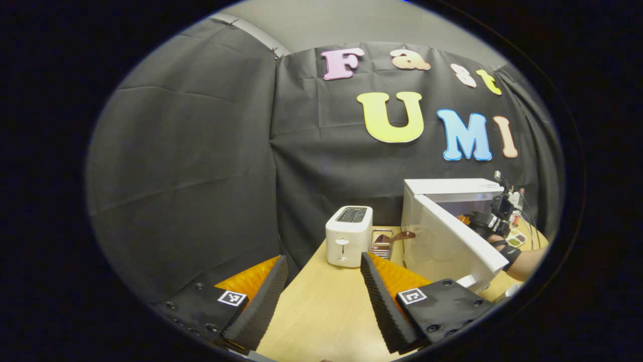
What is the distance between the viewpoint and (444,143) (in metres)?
0.628

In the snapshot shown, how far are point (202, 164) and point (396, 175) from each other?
84.0cm

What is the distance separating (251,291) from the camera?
2.91 inches

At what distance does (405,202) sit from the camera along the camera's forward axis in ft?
2.024

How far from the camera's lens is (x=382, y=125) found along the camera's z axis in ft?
2.303

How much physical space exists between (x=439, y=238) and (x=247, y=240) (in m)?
0.710

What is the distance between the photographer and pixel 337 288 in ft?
1.174

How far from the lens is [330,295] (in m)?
0.329

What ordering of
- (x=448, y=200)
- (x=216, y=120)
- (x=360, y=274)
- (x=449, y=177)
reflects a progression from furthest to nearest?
(x=449, y=177)
(x=216, y=120)
(x=360, y=274)
(x=448, y=200)

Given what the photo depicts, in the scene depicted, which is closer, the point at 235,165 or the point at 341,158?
the point at 235,165

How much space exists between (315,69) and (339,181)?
81.3 cm

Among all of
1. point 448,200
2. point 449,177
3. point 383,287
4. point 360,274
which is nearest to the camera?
point 383,287

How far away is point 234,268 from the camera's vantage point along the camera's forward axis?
543mm

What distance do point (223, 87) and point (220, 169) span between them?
44.1 centimetres

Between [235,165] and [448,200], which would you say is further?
[235,165]

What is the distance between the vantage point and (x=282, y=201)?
2.860ft

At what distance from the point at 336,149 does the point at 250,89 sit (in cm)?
58.7

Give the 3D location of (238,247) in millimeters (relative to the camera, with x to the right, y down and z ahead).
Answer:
(-368, 309, 581)

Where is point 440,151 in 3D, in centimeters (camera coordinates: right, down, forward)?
(59.4, -19.0, 64.3)

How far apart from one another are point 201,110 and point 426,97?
107.8 centimetres

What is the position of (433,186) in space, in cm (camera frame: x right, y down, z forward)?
(38.7, 0.7, 47.1)

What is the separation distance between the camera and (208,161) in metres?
0.491

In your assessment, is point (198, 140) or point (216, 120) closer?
point (198, 140)
